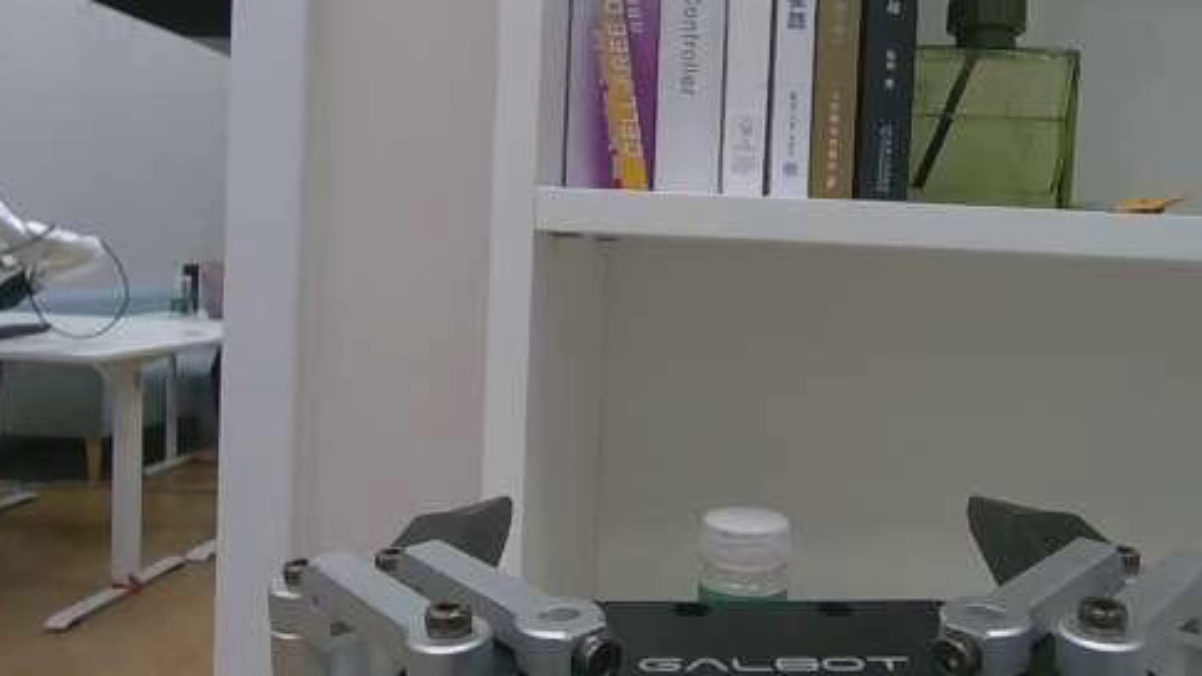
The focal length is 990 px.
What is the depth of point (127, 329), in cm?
303.0
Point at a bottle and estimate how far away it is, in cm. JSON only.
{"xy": [746, 540], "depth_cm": 42.3}
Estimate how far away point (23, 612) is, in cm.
254.0
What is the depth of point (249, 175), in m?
0.648
